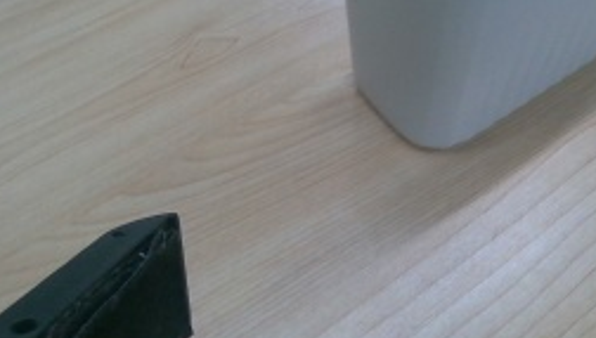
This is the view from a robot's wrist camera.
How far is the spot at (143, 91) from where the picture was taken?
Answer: Roughly 0.26 meters from the viewpoint.
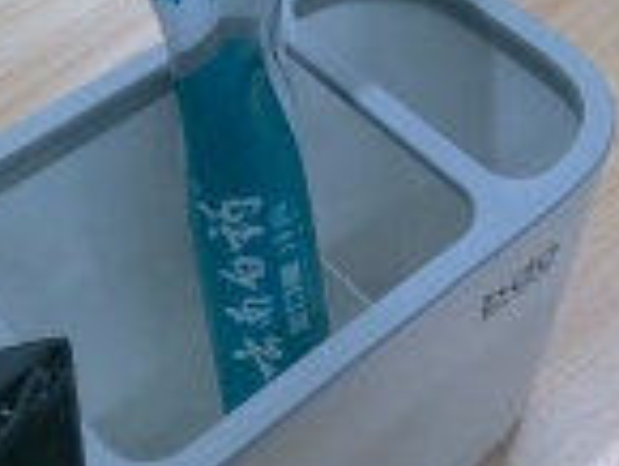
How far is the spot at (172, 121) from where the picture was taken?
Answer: Roughly 0.19 meters from the viewpoint.
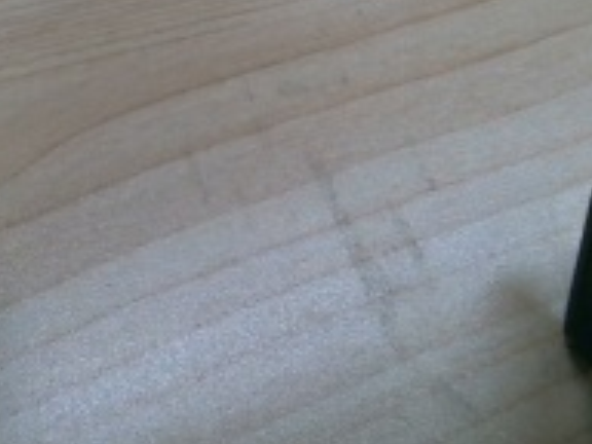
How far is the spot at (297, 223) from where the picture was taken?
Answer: Roughly 0.11 meters from the viewpoint.
